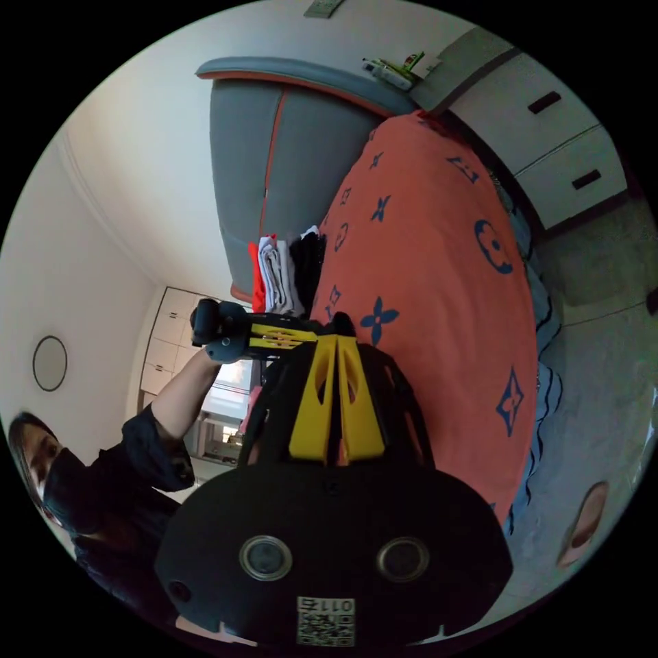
How far does the point at 185,353 lie from the point of view of this shot (meters)?
2.492

Distance of the point at 273,276 relative to the point at 319,258 (meters)?
0.193

What depth does the camera see the point at 273,276 at (meters)?
0.690

the depth at the point at 319,258 (meters)?
0.723

